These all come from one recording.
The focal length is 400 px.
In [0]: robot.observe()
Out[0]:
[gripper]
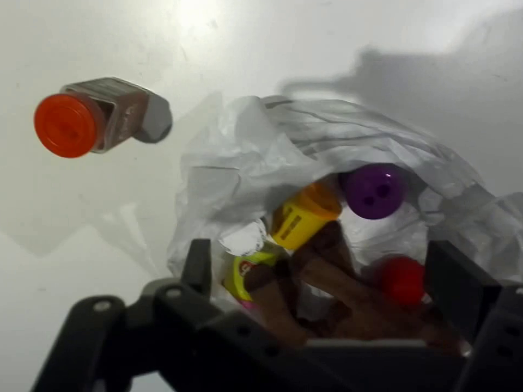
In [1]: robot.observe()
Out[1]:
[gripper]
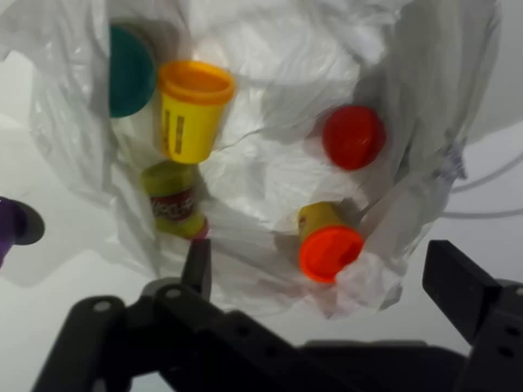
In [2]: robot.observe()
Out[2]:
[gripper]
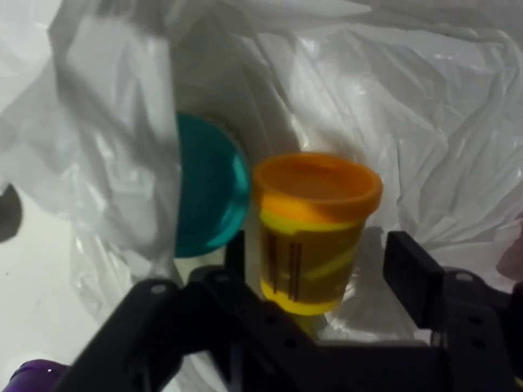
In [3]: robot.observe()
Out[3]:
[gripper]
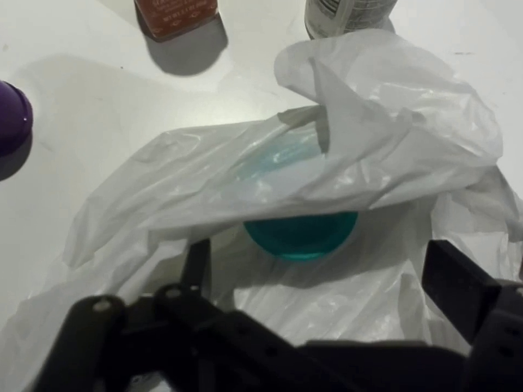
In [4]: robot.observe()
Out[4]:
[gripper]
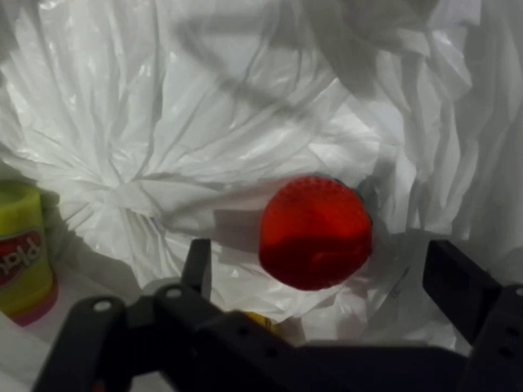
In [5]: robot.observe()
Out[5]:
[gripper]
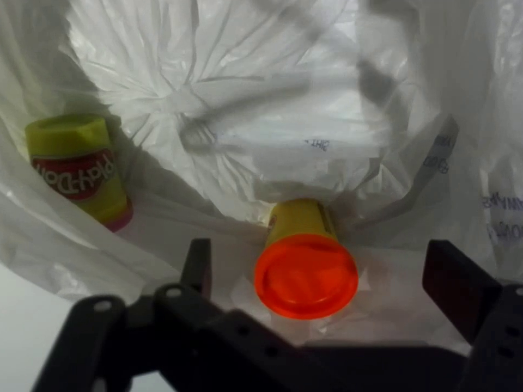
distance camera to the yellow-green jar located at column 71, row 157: 7 inches
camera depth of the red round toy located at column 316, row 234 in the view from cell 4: 6 inches
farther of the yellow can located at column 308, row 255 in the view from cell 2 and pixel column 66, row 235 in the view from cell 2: Pixel column 66, row 235 in the view from cell 2
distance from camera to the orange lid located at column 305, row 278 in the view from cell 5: 8 inches
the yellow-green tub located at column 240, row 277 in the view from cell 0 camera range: 15 inches
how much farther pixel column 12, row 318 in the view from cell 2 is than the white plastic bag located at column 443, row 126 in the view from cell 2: 2 inches
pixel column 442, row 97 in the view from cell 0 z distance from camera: 13 inches
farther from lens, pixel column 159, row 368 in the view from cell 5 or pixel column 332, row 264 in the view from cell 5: Pixel column 332, row 264 in the view from cell 5
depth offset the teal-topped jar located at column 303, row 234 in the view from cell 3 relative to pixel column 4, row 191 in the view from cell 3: -2 inches
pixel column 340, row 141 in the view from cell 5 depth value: 8 inches
